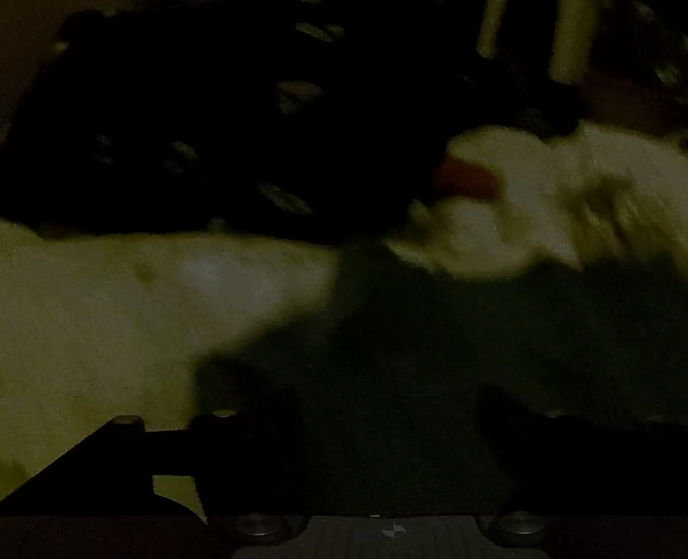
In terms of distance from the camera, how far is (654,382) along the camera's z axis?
0.725 ft

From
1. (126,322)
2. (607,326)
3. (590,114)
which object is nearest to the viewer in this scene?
(126,322)

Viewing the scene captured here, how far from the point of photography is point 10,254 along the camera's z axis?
0.706 feet

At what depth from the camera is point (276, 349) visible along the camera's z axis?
0.22m

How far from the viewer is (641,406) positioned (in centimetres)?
21.1

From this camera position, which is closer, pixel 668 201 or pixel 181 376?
pixel 181 376

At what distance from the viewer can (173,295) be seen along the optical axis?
233 millimetres

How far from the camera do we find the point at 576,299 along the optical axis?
27.1cm

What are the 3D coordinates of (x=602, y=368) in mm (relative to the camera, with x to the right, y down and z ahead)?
(154, 54, 233)

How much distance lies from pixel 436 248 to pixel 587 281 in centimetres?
18.0

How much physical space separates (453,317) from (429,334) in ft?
0.07

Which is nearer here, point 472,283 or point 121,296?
point 121,296

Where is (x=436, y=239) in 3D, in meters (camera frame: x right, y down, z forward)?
(0.096, -0.042, 0.461)

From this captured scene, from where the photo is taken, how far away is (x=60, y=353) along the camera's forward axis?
0.18m

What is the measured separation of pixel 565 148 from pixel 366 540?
743 mm

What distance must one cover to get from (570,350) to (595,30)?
1665 millimetres

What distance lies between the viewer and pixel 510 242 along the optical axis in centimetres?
43.8

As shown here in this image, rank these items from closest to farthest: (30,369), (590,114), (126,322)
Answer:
1. (30,369)
2. (126,322)
3. (590,114)

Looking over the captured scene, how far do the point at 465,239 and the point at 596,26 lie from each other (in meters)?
1.52

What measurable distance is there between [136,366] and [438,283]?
177 millimetres

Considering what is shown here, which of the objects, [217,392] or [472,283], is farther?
[472,283]

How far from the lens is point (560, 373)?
0.23 metres

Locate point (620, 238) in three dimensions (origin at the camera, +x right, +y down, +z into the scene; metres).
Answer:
(0.287, -0.044, 0.403)
